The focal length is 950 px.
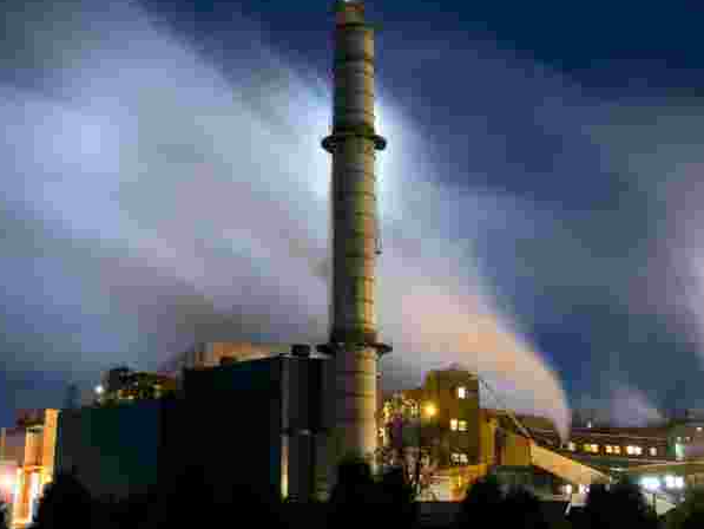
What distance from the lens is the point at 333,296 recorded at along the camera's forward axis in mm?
67559

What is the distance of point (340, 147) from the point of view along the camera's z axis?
68810mm

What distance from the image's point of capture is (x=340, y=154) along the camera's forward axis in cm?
6870

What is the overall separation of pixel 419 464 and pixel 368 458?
12.3 metres

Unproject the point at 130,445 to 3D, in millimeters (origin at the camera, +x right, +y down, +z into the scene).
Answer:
(-17619, 14399, 74679)

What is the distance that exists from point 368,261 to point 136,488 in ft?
82.0

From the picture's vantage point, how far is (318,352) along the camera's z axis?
6820 centimetres

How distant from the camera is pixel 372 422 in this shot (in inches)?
2588

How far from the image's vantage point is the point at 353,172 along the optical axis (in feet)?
223

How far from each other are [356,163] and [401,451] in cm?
2352

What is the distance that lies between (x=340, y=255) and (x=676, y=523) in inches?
1118

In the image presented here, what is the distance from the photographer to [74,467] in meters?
33.3

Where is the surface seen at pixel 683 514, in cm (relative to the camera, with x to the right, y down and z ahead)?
(1732, 1307, 5127)

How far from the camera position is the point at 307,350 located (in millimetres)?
68640

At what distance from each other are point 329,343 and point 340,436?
6.62 meters

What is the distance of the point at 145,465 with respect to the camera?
7231cm

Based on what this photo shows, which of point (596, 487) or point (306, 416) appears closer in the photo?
point (596, 487)

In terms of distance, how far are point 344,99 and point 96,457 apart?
119 feet

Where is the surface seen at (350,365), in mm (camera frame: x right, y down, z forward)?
(-100, 6915, 65357)
